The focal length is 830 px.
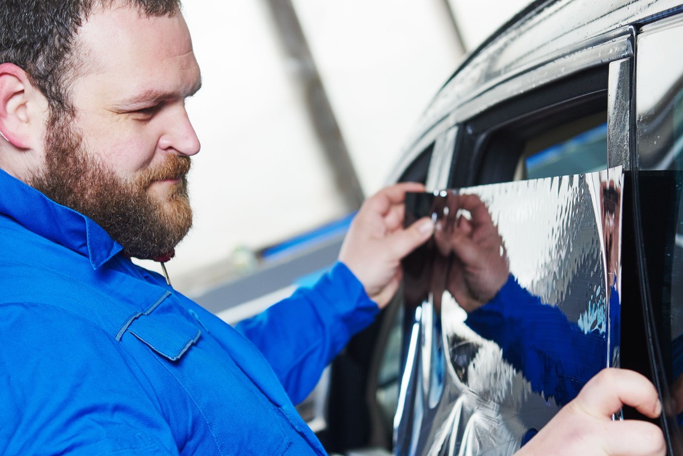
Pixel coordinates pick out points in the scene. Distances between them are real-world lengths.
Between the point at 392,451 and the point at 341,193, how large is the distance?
182 inches

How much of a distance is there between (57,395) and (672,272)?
701 mm

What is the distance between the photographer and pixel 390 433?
225 cm

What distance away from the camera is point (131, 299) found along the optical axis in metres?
1.18

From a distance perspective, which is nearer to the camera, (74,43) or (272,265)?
(74,43)

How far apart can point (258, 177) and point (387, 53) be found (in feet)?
4.68

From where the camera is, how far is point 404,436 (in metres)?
1.53

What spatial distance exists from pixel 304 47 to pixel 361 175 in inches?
42.8

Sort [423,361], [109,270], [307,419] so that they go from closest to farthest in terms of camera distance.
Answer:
1. [109,270]
2. [423,361]
3. [307,419]

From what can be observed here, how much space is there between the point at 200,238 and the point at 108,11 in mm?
5358

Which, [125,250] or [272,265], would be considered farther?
[272,265]

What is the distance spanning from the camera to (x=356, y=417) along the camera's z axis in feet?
7.75

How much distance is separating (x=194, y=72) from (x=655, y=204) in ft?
2.37

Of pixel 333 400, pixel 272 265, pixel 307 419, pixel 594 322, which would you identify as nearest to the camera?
pixel 594 322

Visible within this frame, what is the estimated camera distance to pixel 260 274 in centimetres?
616

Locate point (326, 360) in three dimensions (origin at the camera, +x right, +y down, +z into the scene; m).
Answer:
(-0.03, 0.29, 1.80)

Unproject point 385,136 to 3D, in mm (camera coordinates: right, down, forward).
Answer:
(359, -734, 6715)

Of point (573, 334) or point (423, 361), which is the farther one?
point (423, 361)

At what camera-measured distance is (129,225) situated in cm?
129

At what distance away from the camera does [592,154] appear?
2.31 metres

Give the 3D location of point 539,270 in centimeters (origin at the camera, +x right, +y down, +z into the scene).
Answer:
(27, 6, 111)

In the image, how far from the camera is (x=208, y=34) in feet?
21.2

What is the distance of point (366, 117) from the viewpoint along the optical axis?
22.0ft
